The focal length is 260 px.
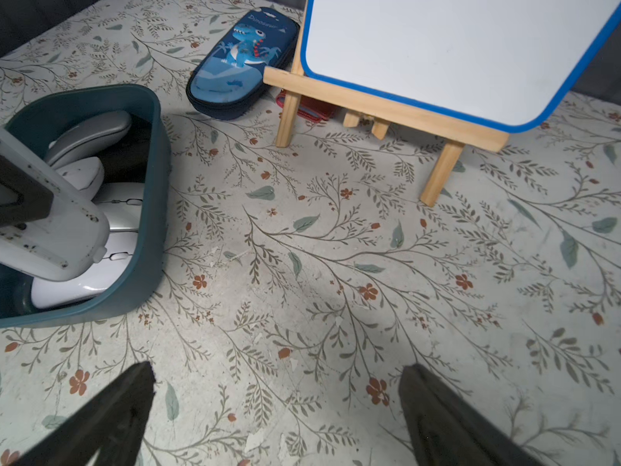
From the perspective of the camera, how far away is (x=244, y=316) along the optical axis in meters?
0.236

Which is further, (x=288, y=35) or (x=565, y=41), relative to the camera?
(x=288, y=35)

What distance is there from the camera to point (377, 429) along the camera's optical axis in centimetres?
20.9

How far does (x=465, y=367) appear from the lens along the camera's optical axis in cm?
23.4

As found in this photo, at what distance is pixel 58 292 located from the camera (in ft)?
0.672

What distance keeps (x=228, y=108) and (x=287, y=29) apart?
0.578 ft

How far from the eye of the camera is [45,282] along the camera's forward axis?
20.9cm

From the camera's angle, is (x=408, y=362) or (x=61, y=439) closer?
(x=61, y=439)

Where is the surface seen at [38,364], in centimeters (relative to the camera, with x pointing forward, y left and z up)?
(20.2, 23.9, -10.8)

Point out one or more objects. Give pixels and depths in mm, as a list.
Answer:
- pale grey-white plastic mouse (51,226): 140 mm

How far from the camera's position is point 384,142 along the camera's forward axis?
34.1cm

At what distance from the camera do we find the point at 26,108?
247 mm

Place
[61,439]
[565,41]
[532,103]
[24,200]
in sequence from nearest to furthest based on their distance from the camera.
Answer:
1. [61,439]
2. [24,200]
3. [565,41]
4. [532,103]

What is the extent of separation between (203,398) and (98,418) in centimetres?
17.0

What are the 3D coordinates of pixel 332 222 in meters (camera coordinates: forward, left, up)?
(0.286, -0.021, 0.011)

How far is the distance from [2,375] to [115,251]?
13.3 cm

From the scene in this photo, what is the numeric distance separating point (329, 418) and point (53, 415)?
223 mm

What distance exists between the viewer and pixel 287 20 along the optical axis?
1.333ft
